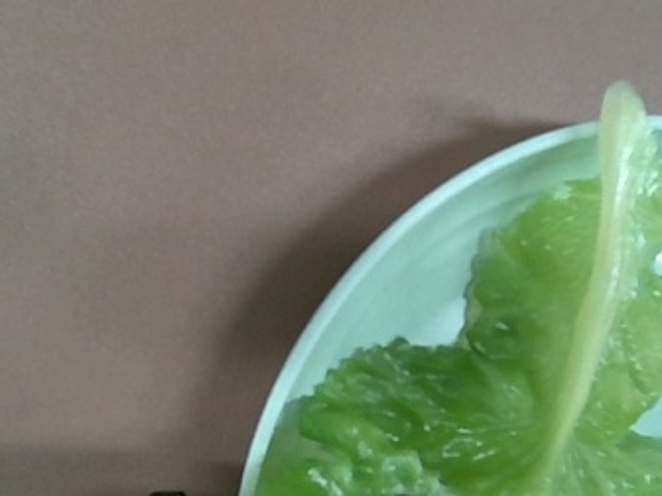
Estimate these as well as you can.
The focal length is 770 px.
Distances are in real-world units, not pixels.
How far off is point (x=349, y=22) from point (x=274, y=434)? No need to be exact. ~95 millimetres
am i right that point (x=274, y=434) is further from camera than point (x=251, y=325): No.
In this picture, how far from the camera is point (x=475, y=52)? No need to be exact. Somewhere near 187 millimetres.
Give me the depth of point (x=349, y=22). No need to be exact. Approximately 180 millimetres.
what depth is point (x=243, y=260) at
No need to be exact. About 178 millimetres.
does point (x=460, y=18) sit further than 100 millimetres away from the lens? Yes.
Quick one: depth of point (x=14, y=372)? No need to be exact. Roughly 168 millimetres.
